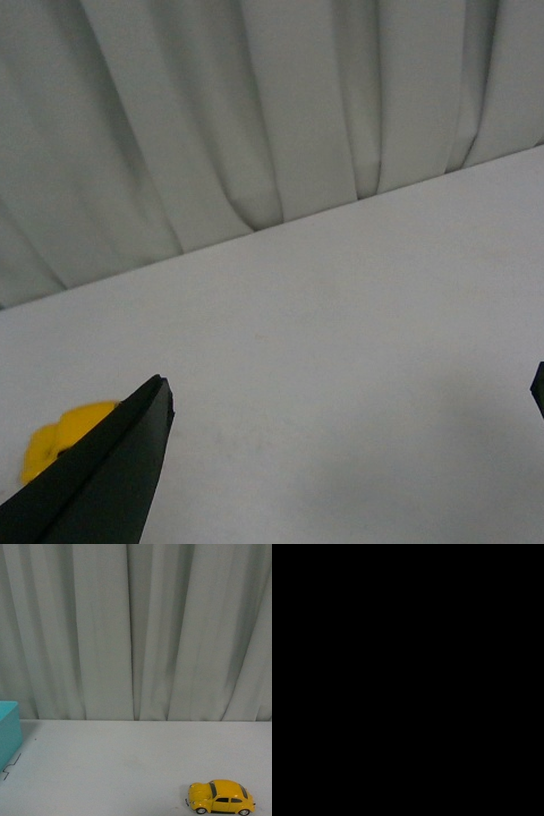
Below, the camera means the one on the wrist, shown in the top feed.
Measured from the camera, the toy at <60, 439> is 13 in away.
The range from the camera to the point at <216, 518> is 12 in.
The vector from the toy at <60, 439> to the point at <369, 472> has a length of 9 in.
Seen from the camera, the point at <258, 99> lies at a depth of 18 in.
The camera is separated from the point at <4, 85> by 15 in.
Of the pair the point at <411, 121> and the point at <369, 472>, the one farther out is the point at <411, 121>.
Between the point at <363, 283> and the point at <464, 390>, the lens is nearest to the point at <464, 390>.
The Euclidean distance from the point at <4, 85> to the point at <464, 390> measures 17 in.
